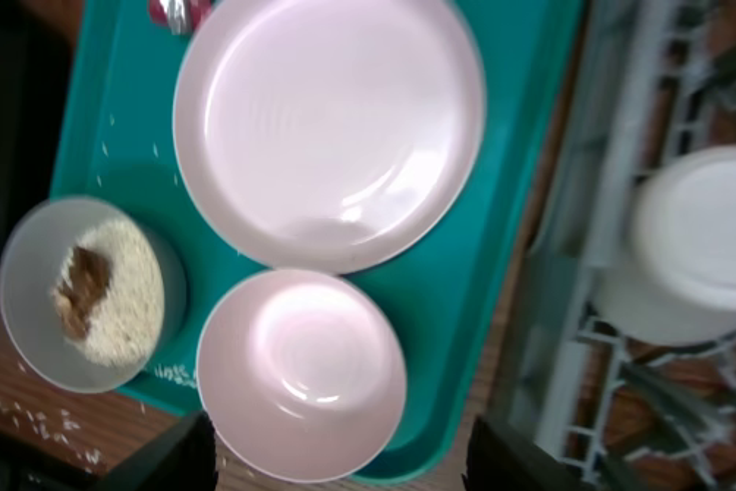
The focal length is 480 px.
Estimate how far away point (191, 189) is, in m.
0.299
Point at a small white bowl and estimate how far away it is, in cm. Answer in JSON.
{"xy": [299, 353], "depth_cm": 30.5}
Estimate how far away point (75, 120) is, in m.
0.328
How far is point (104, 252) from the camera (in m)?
0.319
